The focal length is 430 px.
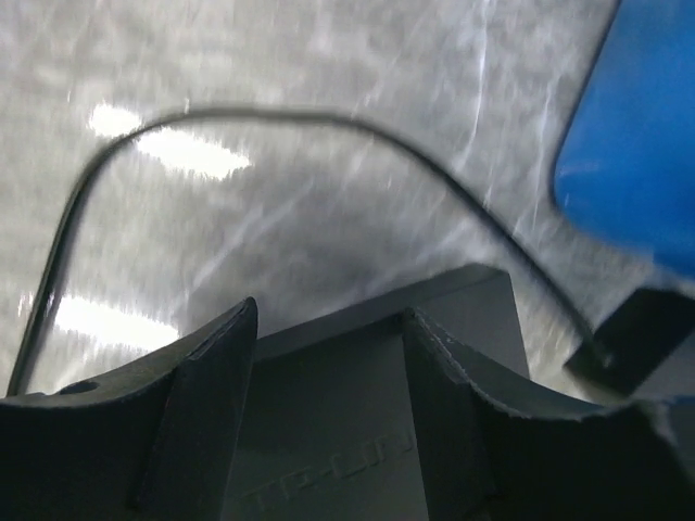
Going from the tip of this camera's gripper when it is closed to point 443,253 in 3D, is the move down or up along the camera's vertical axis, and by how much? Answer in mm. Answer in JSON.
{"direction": "up", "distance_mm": 22}

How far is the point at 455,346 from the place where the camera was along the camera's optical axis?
10.4cm

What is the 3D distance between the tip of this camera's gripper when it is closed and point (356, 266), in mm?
30

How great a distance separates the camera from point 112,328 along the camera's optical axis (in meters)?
0.155

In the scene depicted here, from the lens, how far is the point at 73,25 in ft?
0.454

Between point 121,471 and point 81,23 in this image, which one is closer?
point 121,471

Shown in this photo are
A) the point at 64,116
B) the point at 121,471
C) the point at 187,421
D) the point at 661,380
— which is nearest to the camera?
the point at 121,471

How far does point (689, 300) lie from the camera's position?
184 mm

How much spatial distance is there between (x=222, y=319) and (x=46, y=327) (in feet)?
0.246

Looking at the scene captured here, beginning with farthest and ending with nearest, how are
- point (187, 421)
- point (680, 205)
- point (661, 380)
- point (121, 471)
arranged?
point (661, 380), point (680, 205), point (187, 421), point (121, 471)

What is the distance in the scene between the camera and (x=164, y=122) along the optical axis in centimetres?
14.9

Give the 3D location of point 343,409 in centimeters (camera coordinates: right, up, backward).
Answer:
(-0.1, -5.2, -15.2)

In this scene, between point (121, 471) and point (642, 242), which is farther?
point (642, 242)

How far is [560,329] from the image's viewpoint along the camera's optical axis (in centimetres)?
20.1

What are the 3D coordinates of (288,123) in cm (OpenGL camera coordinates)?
(-2.2, 5.2, -15.8)

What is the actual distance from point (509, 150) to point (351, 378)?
0.381 ft

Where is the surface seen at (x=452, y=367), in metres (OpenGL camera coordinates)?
(0.023, -0.022, -0.091)

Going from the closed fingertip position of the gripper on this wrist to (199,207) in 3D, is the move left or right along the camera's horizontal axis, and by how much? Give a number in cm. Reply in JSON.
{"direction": "left", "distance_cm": 4.8}

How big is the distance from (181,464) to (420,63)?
0.516 ft

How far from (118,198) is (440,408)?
5.02 inches

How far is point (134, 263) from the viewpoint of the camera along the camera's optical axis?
15.3cm

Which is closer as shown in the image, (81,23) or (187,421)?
(187,421)

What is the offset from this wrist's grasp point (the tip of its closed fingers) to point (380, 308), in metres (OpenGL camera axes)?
(0.019, 0.000, -0.012)

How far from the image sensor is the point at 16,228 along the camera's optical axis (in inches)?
5.63

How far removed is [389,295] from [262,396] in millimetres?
63

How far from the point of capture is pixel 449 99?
171mm

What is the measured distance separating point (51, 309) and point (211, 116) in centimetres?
8.9
